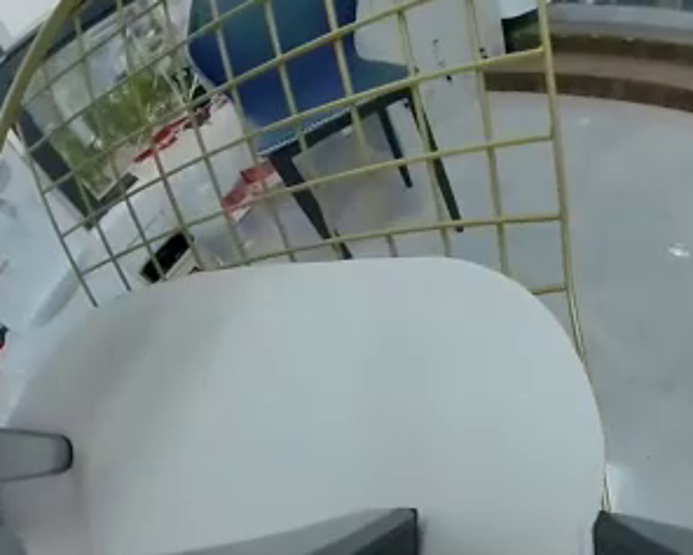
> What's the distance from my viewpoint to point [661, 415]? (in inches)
15.5 in
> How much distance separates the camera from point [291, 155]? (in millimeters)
751 mm
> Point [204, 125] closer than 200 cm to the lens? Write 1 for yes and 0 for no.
1
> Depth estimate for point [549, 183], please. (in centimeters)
92.6 cm
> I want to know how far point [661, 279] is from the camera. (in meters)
0.553 m
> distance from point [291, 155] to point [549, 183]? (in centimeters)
70.6 cm
